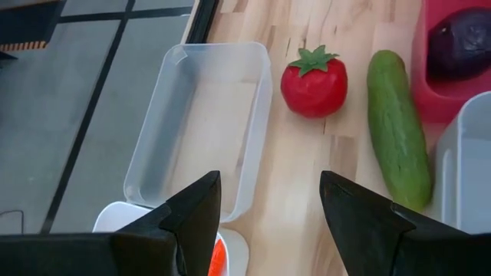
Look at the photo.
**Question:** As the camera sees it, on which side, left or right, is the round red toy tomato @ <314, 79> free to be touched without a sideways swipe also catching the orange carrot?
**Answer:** Right.

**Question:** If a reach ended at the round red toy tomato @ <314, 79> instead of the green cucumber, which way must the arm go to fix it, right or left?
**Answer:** Right.

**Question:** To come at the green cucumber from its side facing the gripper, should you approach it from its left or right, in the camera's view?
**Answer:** Left.

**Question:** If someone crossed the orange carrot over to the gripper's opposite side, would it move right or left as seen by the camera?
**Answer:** Right.

